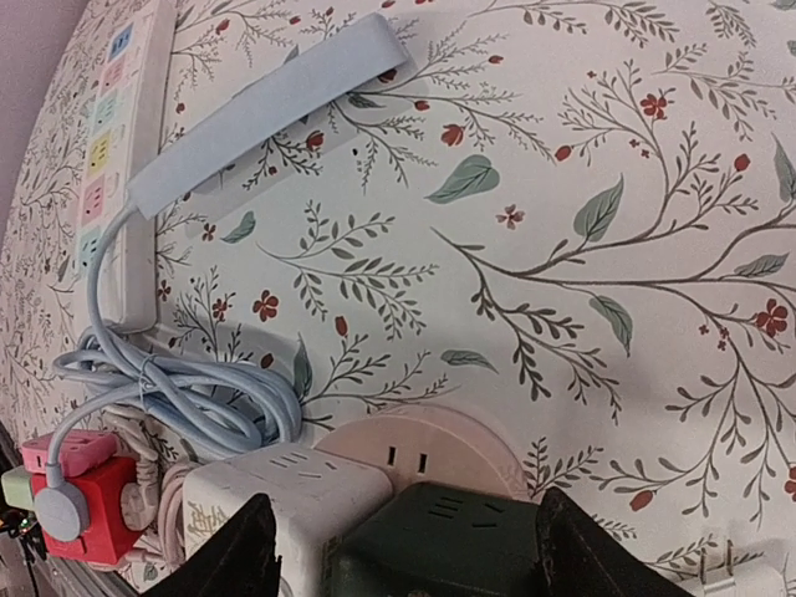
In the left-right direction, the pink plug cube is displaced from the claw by 203 millimeters to the left.
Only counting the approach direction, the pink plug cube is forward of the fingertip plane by 90 millimeters.
